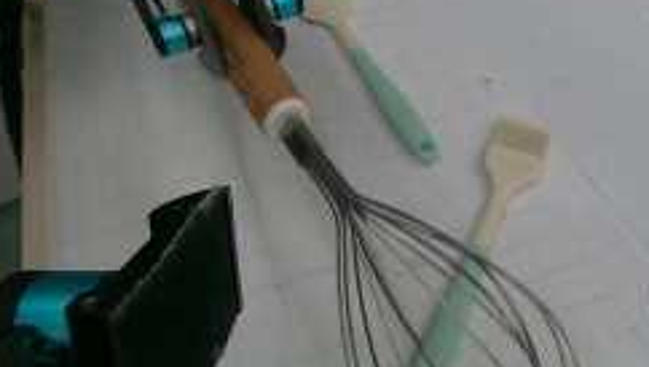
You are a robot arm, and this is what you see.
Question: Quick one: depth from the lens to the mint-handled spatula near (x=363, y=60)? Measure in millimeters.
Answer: 377mm

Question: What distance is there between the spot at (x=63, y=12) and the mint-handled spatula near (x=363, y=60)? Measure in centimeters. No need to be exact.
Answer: 22cm

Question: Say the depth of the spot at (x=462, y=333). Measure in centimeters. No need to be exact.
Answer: 25cm

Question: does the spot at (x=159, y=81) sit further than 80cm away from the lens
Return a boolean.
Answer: false

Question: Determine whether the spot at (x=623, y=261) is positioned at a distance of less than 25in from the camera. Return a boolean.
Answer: true

